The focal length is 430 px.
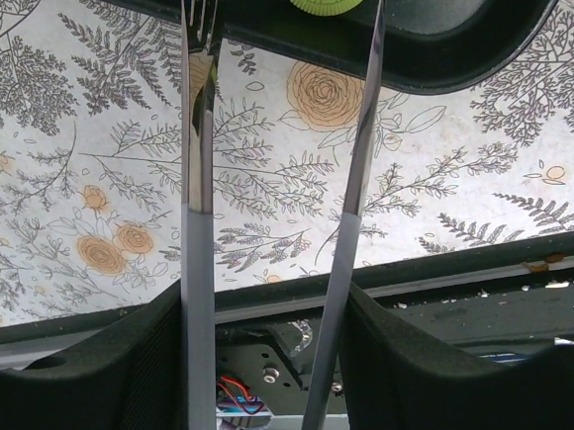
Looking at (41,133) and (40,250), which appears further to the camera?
(40,250)

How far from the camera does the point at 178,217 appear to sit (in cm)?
27.8

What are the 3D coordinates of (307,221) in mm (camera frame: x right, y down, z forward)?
(12, 4, 257)

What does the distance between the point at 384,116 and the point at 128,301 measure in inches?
10.04

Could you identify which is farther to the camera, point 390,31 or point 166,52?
point 166,52

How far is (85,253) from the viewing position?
0.321 m

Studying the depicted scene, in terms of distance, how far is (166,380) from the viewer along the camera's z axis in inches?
3.72

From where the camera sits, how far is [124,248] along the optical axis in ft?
1.008

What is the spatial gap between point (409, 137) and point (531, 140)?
5.5 centimetres

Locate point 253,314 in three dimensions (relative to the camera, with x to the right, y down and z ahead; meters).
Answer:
(-0.026, 0.077, 0.325)

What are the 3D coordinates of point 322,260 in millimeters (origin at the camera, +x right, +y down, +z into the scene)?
(22, 29, 273)

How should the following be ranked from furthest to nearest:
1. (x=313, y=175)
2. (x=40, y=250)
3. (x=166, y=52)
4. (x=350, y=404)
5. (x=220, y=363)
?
(x=220, y=363), (x=40, y=250), (x=313, y=175), (x=166, y=52), (x=350, y=404)

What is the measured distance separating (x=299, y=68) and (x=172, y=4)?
0.063 metres

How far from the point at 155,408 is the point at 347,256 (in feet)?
0.209

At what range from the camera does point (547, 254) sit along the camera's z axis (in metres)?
0.241

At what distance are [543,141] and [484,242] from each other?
0.063 metres

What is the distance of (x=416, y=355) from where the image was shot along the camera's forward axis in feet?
0.253

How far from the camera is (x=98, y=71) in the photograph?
226 millimetres

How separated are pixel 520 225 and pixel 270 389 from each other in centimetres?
24.9

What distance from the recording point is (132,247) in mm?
305

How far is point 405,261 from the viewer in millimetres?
261

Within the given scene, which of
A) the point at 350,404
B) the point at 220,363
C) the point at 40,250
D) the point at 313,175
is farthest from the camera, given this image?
the point at 220,363
